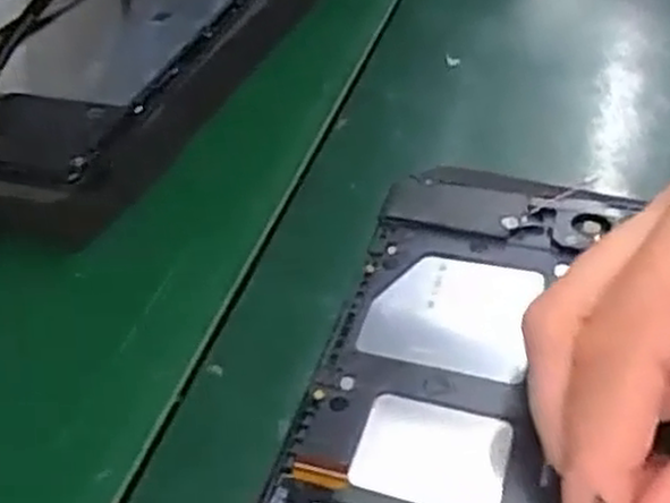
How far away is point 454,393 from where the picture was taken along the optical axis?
212 mm

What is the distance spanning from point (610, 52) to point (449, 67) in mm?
75

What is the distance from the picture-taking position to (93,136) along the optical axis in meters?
0.297

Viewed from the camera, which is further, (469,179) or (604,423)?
(469,179)

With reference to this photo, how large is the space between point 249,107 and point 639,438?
0.780 ft

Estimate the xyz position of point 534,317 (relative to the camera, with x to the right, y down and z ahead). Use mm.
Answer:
(43, 14, 192)

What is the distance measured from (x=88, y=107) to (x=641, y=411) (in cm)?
22.2

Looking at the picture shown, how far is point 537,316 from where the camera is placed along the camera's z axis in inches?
7.55

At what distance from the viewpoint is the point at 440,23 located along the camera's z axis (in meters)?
0.399

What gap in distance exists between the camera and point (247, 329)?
0.254 m

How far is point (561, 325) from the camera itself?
18.6 centimetres

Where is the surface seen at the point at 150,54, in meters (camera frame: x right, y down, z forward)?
(-0.077, -0.082, 0.349)

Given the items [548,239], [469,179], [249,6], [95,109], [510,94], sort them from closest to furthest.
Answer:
[548,239] < [469,179] < [95,109] < [510,94] < [249,6]

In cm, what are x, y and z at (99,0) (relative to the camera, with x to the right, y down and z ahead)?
(-11.2, -11.9, 39.5)

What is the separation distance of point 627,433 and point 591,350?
1.6cm

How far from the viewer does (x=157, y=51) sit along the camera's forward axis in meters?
0.348

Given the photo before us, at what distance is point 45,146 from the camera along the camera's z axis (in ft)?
0.961

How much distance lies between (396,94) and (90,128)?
4.85 inches

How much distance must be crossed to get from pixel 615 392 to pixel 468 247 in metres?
0.092

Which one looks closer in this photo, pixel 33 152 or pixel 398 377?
pixel 398 377

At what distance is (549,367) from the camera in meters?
0.183

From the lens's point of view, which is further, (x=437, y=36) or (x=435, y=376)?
(x=437, y=36)

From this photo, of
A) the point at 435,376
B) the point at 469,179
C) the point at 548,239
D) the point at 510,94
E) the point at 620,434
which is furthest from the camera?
the point at 510,94
